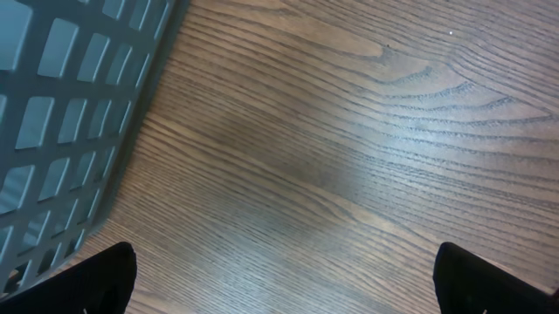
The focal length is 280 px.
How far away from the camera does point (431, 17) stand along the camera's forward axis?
21.6 centimetres

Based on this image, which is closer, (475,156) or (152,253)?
(475,156)

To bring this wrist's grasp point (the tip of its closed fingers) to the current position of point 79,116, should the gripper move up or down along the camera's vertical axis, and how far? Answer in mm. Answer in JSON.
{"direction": "up", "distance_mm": 57}

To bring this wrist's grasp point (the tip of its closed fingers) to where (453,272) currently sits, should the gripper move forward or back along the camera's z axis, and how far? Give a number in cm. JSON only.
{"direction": "back", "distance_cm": 1.8}

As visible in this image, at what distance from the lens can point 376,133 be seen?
23.0 cm

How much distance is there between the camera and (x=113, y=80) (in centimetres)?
17.7

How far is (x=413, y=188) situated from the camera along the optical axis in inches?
9.12

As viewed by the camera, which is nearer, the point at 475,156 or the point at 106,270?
the point at 106,270

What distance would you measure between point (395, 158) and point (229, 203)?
147 mm

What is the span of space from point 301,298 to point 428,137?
0.581ft

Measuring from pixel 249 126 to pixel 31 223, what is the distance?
0.511 ft

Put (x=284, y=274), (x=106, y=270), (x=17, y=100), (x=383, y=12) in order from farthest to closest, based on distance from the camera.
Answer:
(x=284, y=274) > (x=383, y=12) > (x=17, y=100) > (x=106, y=270)

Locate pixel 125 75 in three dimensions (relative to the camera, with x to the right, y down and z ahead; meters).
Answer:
(-0.104, -0.055, 0.188)

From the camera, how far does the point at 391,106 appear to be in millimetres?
227

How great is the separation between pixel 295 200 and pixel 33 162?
0.576 ft

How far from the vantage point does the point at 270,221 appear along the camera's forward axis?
25.0cm

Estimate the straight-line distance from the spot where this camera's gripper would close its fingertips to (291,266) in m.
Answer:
0.17

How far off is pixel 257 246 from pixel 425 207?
0.15m

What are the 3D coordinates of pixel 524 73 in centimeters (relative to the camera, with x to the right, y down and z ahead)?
(18.4, -6.4, 21.2)

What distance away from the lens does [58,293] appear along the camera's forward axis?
0.220 feet

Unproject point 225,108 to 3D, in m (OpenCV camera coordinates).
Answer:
(-0.048, -0.042, 0.244)

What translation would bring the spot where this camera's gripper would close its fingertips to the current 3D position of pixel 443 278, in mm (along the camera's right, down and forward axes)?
(49, 2, -12)

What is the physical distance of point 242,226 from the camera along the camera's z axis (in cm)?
25.4

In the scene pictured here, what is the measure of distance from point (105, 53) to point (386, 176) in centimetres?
21.4

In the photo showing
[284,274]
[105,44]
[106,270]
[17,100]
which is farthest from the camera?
[284,274]

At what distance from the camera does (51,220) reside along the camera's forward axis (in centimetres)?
17.5

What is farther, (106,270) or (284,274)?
(284,274)
